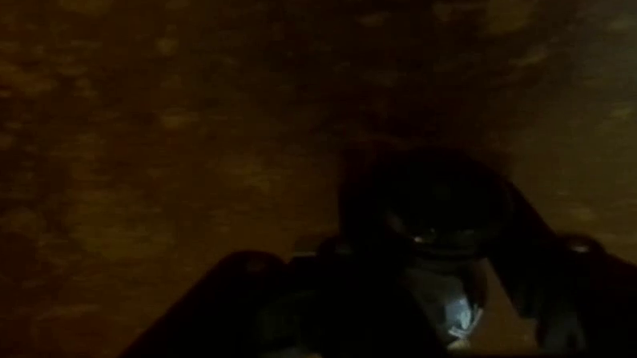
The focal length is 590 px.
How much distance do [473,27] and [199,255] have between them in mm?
114

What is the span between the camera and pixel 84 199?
18.1 cm

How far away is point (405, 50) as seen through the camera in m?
0.141

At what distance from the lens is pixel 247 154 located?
6.53 inches

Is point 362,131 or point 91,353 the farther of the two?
point 91,353

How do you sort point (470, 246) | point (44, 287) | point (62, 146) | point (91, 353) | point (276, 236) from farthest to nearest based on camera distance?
1. point (91, 353)
2. point (44, 287)
3. point (276, 236)
4. point (62, 146)
5. point (470, 246)

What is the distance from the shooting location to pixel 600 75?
144mm

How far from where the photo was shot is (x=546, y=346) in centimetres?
12.5

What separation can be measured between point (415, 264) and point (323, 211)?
4.3 cm

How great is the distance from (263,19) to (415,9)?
3.6 cm

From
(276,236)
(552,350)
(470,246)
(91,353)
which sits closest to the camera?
(552,350)

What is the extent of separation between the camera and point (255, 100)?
15.3 centimetres

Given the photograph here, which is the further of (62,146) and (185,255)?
(185,255)

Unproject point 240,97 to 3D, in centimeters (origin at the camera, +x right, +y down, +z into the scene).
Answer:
(-2.0, -2.1, 15.3)

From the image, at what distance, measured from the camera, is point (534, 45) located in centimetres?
13.9

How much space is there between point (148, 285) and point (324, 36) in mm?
116

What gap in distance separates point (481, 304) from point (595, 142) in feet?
0.176

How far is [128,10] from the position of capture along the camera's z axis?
0.451 feet

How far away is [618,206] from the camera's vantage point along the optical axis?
0.173 meters

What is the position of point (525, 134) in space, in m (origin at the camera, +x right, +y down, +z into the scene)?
(0.055, -0.012, 0.157)

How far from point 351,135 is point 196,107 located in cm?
4.2

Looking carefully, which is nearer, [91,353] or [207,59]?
[207,59]

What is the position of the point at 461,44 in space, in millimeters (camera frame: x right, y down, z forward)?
(34, -32, 140)
